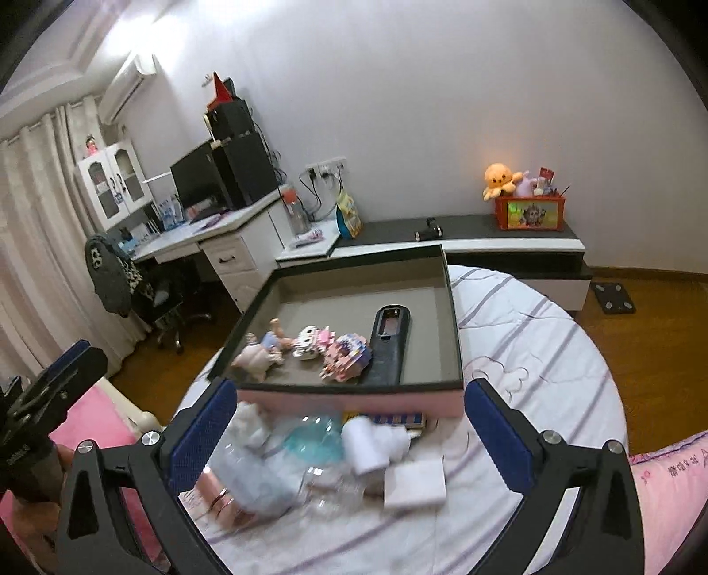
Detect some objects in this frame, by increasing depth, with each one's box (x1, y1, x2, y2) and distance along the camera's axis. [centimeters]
- white square box: [384, 457, 446, 510]; 17.7 cm
- pink toy figurine: [320, 334, 372, 383]; 28.5 cm
- black handheld device: [360, 305, 411, 386]; 30.8 cm
- pink toy figurine: [231, 343, 284, 383]; 31.9 cm
- pink toy figurine: [514, 170, 538, 198]; 91.9 cm
- red box: [495, 196, 565, 230]; 92.2 cm
- orange octopus plush: [483, 163, 523, 201]; 95.4 cm
- black speaker: [207, 98, 255, 140]; 105.6 cm
- black speaker: [223, 132, 278, 205]; 124.5 cm
- black computer monitor: [170, 141, 233, 221]; 142.8 cm

